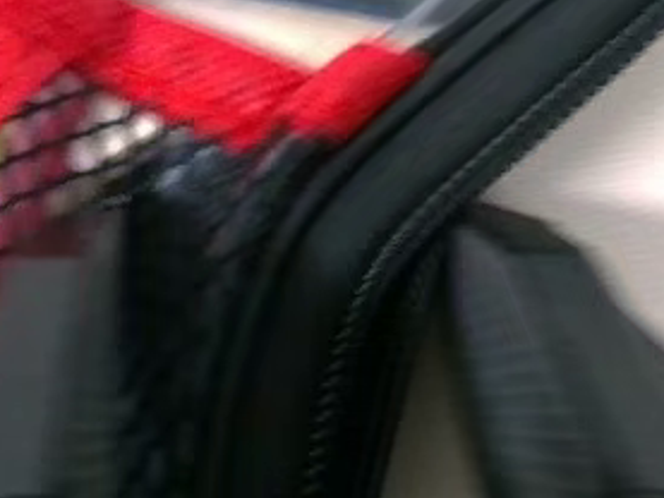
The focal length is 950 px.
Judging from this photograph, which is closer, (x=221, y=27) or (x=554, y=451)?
(x=554, y=451)

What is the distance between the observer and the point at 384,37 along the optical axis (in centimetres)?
9.1

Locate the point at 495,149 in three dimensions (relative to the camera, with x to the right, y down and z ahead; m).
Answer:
(0.015, -0.009, 0.089)

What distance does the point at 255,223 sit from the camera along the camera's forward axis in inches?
3.41

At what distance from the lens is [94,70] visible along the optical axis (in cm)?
9.4

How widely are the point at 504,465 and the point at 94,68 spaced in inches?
2.12

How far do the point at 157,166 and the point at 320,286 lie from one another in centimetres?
2.0

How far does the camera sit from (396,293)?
89 millimetres

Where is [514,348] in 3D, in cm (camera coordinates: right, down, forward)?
(1.4, 0.8, 7.8)

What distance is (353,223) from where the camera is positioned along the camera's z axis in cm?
8.6

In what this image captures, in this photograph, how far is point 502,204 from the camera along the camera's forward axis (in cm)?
9.1

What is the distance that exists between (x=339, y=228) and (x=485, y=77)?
0.062 ft

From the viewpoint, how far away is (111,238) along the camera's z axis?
9.0 cm

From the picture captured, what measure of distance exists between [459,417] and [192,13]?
0.051 meters

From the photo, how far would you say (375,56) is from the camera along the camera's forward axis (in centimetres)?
8.7

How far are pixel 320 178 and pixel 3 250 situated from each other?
0.106 feet

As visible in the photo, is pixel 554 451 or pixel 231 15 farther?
pixel 231 15

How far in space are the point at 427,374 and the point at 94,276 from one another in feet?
0.108

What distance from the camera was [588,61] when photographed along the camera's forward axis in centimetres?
8.9

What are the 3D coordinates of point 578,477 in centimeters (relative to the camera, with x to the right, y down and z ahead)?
(1.7, 1.6, 7.1)
